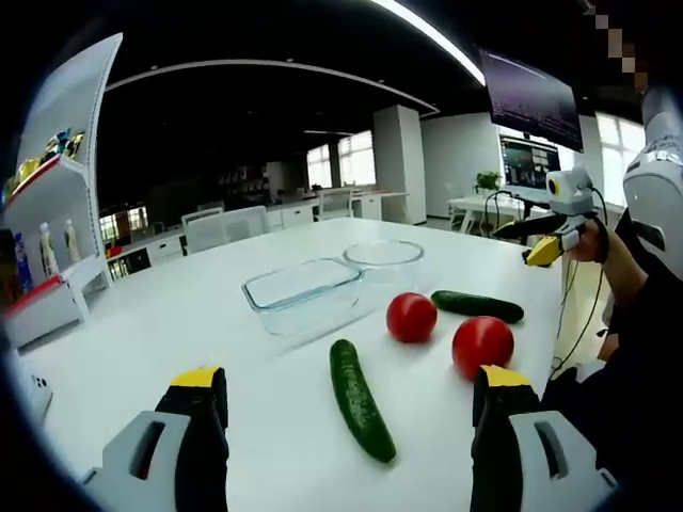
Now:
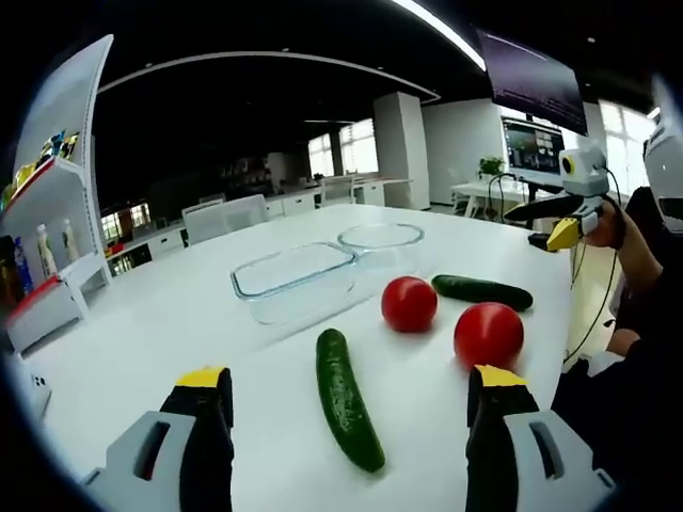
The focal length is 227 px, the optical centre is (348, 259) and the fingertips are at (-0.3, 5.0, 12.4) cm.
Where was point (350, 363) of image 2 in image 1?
[361, 369]
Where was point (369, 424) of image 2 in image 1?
[382, 421]
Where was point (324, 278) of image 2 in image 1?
[333, 293]
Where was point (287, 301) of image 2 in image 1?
[296, 314]
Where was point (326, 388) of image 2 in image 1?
[342, 391]
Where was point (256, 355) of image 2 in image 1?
[268, 363]
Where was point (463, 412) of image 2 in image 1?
[467, 414]
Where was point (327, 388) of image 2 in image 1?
[343, 391]
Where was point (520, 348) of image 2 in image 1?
[510, 357]
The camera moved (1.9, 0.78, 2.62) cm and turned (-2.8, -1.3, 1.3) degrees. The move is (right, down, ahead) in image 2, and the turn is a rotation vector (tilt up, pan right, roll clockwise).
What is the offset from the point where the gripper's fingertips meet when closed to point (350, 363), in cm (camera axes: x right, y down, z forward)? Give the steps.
Same point in image 1: (361, 369)
Lens distortion: too large to triangulate
Depth by eye ≈ 19.3 cm
Right of the camera ≈ 0.1 cm
Down from the camera ≈ 9.6 cm
From the fingertips = (right, down, depth) - fingertips = (0.1, 9.6, 19.3) - (-0.3, 5.0, 12.4) = (0.4, 4.6, 6.9) cm
If I closed now, would that point be between the fingertips? no
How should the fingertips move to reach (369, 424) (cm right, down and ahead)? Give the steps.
Same point in image 1: (382, 421)
Lens distortion: too large to triangulate
Depth by eye ≈ 13.4 cm
Right of the camera ≈ 1.5 cm
Down from the camera ≈ 12.1 cm
From the fingertips = (right, down, depth) - fingertips = (1.5, 12.1, 13.4) - (-0.3, 5.0, 12.4) = (1.8, 7.1, 1.0) cm
If I closed now, would that point be between the fingertips? no
